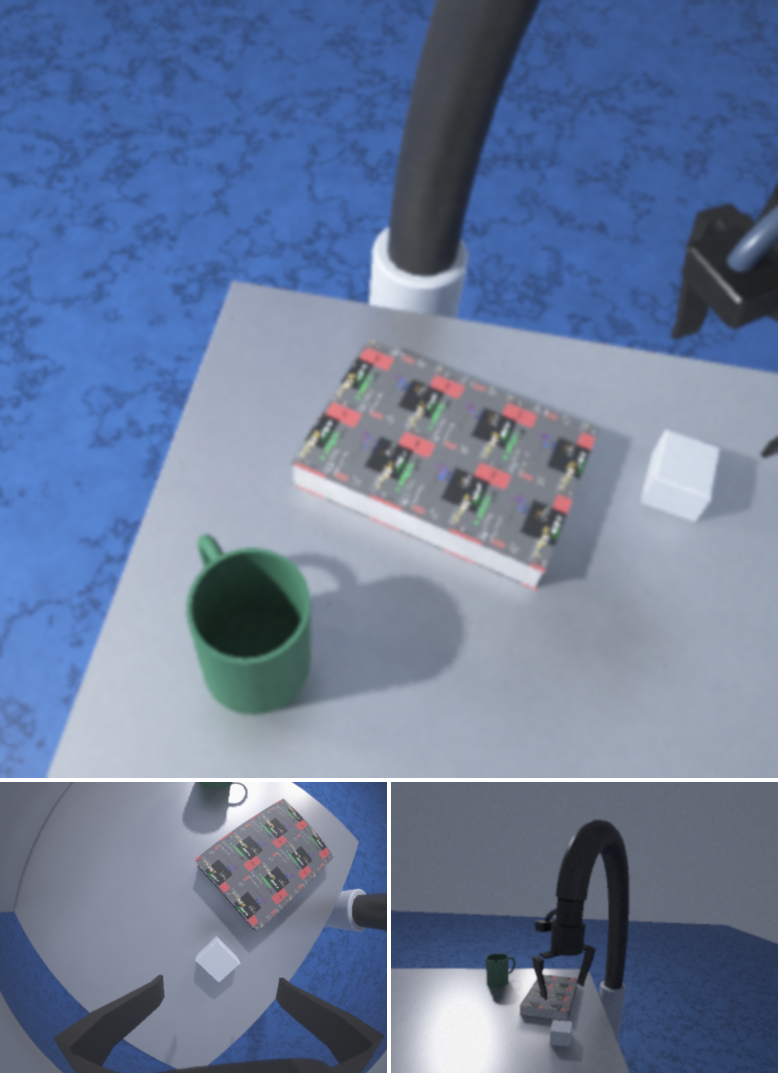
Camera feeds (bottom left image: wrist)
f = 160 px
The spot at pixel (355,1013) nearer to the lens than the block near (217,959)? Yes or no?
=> No.
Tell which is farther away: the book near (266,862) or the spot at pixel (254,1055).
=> spot at pixel (254,1055)
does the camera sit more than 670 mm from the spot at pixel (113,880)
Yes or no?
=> No.
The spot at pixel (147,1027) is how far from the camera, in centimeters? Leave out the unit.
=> 30.3
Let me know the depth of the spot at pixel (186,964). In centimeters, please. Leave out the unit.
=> 27.8
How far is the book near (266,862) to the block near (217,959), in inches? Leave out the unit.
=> 6.4
